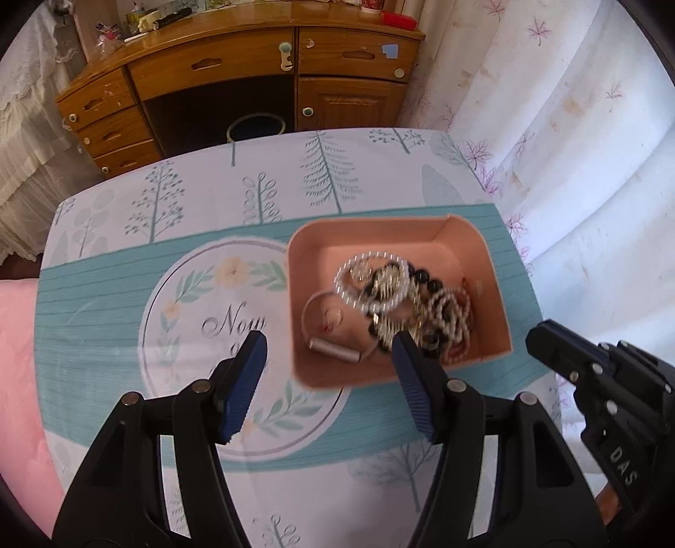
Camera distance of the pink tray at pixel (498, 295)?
19.1 centimetres
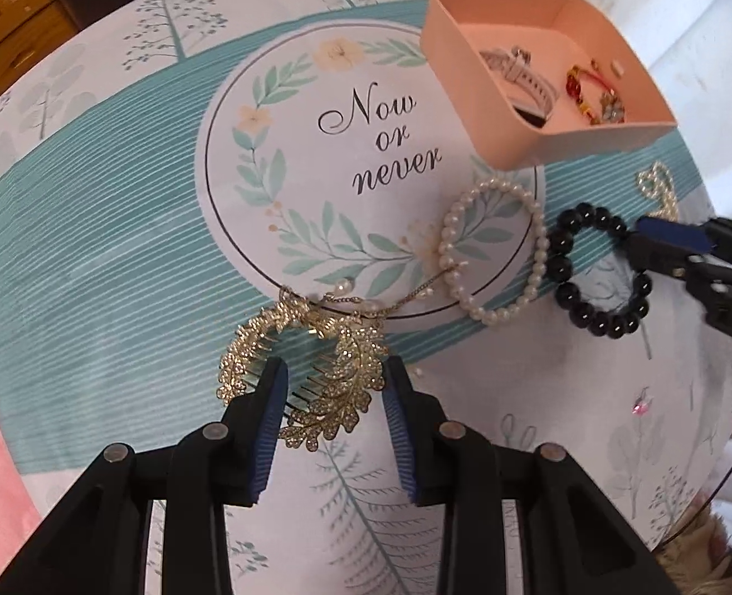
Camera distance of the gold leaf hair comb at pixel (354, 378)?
13.0 centimetres
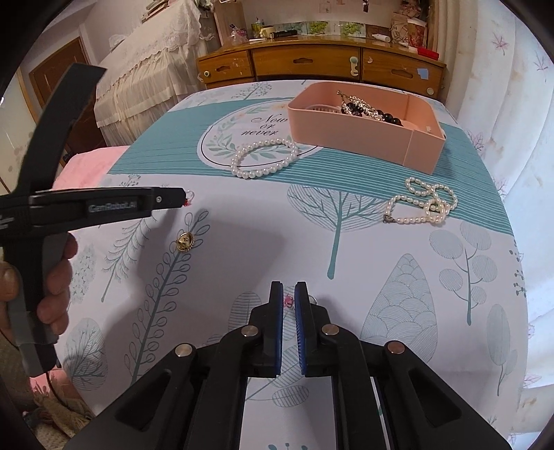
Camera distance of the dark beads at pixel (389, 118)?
23.0 centimetres
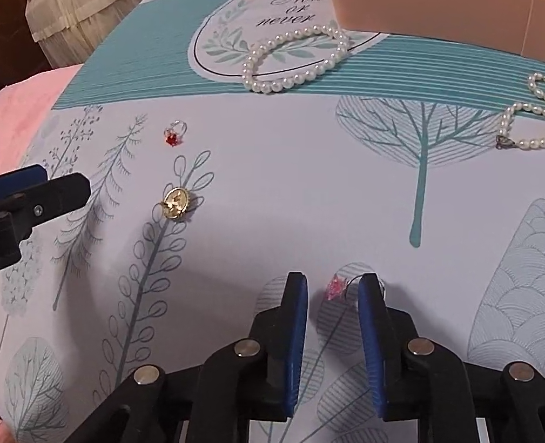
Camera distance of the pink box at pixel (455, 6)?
15.1 centimetres
